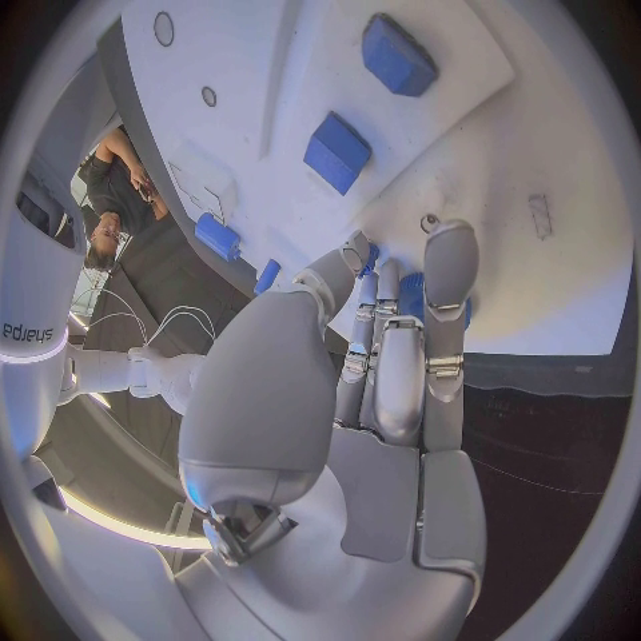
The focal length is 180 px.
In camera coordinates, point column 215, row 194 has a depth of 0.124 m.
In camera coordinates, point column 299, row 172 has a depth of 0.093 m.
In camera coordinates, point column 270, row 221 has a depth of 0.154 m.
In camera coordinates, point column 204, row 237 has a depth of 0.208 m.
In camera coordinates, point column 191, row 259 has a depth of 1.160 m.
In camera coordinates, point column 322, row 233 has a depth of 0.128 m.
